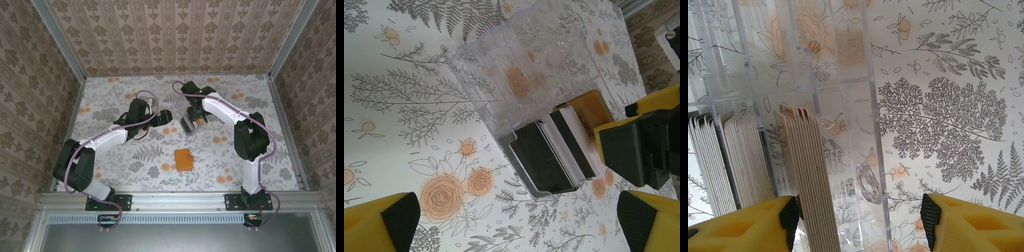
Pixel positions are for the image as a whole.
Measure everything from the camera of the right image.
### For a straight-on approach to the credit cards near [811, 178], what lateral and vertical repositioning does the gripper need first?
left 1.8 centimeters, then up 2.2 centimeters

